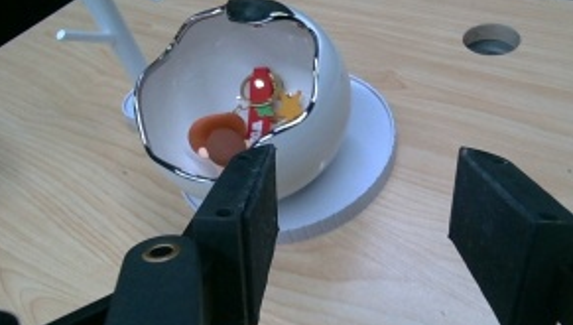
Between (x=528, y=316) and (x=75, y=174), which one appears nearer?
(x=528, y=316)

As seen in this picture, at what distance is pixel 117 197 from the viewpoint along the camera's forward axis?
349 millimetres

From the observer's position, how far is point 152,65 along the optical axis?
294 millimetres

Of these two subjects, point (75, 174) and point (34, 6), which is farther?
point (34, 6)

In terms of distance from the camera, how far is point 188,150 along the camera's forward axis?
0.985ft

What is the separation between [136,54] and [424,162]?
24.6 centimetres

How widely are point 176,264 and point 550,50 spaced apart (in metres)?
0.382

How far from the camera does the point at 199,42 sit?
30.7 centimetres

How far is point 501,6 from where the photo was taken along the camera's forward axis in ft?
1.302

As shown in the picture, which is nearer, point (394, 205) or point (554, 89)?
point (394, 205)

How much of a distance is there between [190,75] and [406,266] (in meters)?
0.200

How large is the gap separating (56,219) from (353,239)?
0.234 meters

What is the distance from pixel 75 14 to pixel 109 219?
0.378 meters

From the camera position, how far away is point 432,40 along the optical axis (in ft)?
1.273

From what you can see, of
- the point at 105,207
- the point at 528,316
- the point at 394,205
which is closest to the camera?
the point at 528,316

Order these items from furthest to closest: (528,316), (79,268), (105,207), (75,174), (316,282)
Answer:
(75,174) → (105,207) → (79,268) → (316,282) → (528,316)

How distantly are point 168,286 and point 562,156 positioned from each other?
0.964ft

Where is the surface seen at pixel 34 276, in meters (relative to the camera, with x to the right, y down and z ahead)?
(-0.176, 0.080, 0.317)

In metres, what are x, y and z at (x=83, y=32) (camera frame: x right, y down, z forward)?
(-0.143, -0.092, 0.319)

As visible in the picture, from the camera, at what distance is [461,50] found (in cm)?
36.9

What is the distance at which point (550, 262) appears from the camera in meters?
0.070

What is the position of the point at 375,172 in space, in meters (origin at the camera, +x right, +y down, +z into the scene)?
(0.060, 0.007, 0.285)

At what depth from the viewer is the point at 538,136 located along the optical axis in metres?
0.288
